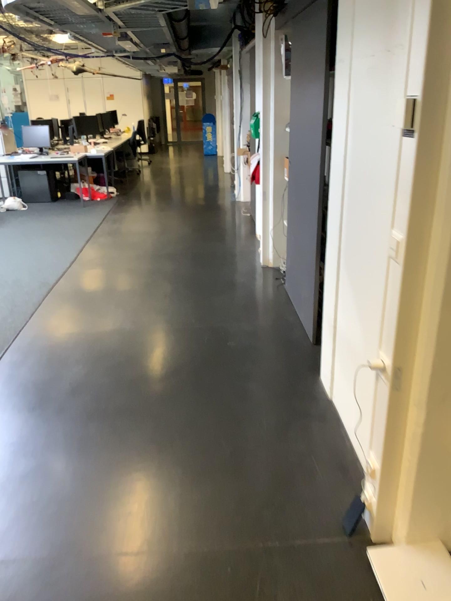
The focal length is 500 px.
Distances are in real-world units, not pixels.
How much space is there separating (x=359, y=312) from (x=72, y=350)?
6.46 ft

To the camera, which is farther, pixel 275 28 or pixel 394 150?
pixel 275 28

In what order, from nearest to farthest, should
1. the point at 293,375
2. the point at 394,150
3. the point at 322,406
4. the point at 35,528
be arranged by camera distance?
the point at 394,150 < the point at 35,528 < the point at 322,406 < the point at 293,375

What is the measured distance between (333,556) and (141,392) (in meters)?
1.40

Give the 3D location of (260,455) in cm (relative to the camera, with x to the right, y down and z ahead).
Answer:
(17, 74, 230)

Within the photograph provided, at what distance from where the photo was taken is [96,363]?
10.3 feet

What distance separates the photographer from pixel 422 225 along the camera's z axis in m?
1.40

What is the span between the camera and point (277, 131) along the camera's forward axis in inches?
169

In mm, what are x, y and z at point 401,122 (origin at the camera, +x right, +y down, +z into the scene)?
(529, -513, 1502)

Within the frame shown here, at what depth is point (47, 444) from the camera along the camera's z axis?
2.42 metres

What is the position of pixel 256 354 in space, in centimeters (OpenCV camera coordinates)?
(20, 39, 320)

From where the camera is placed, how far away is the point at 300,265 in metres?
3.40

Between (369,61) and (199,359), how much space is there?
194 cm

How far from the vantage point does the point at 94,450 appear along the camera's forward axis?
7.74ft

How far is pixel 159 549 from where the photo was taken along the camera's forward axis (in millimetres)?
1839

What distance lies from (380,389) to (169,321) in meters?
2.20

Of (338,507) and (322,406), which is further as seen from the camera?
(322,406)

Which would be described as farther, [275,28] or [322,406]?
[275,28]

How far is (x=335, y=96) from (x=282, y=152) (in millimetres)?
2122

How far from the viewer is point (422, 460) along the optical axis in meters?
1.63

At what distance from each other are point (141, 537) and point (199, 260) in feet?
10.9

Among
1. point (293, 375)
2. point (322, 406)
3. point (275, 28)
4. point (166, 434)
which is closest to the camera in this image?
point (166, 434)

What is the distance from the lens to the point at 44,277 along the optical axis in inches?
183
